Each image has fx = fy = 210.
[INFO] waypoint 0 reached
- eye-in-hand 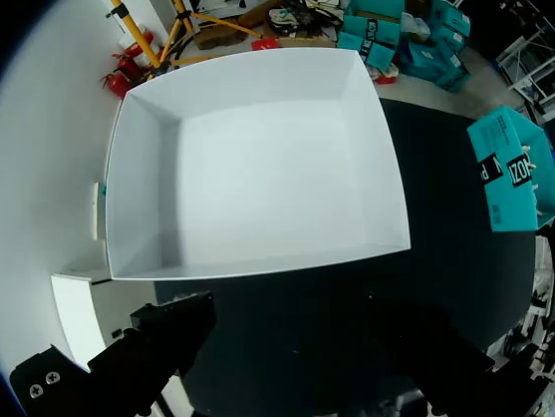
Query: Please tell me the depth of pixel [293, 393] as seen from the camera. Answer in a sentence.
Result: From where the picture was taken, pixel [293, 393] is about 11.8 inches away.
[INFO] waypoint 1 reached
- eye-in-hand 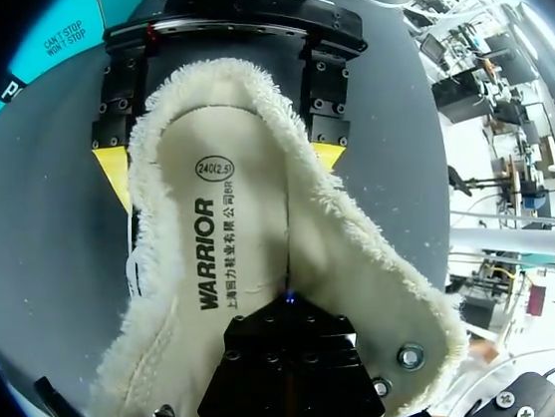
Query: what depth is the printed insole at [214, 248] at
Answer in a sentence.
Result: The distance from the camera to the printed insole at [214, 248] is 3.4 inches.
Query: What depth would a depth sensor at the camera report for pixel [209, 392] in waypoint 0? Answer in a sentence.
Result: From where the picture was taken, pixel [209, 392] in waypoint 0 is about 12.0 inches away.
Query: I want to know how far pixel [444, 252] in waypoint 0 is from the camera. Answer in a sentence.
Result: Pixel [444, 252] in waypoint 0 has a depth from the camera of 12.8 inches.
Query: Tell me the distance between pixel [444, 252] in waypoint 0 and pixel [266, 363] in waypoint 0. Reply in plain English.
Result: Straight-line distance, pixel [444, 252] in waypoint 0 to pixel [266, 363] in waypoint 0: 16.5 inches.
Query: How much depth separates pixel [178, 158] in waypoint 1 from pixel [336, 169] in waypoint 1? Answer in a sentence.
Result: The depth of pixel [336, 169] in waypoint 1 exceeds that of pixel [178, 158] in waypoint 1 by 1.9 inches.
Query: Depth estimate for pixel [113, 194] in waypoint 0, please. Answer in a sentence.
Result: Pixel [113, 194] in waypoint 0 lies at roughly 9.6 inches from the camera.
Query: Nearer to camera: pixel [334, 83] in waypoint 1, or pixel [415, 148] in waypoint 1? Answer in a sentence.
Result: Of pixel [334, 83] in waypoint 1 and pixel [415, 148] in waypoint 1, nearest the camera position is pixel [334, 83] in waypoint 1.
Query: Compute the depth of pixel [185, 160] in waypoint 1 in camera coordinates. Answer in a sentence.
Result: From where the picture was taken, pixel [185, 160] in waypoint 1 is about 3.3 inches away.
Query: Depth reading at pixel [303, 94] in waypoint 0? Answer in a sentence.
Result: Measured from the camera, pixel [303, 94] in waypoint 0 is 14.1 inches away.
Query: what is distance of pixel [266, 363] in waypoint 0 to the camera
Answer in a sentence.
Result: The camera is separated from pixel [266, 363] in waypoint 0 by 12.3 inches.
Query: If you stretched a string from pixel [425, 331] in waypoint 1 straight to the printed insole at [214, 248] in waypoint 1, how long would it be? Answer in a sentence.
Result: The Euclidean distance from pixel [425, 331] in waypoint 1 to the printed insole at [214, 248] in waypoint 1 measures 3.5 inches.
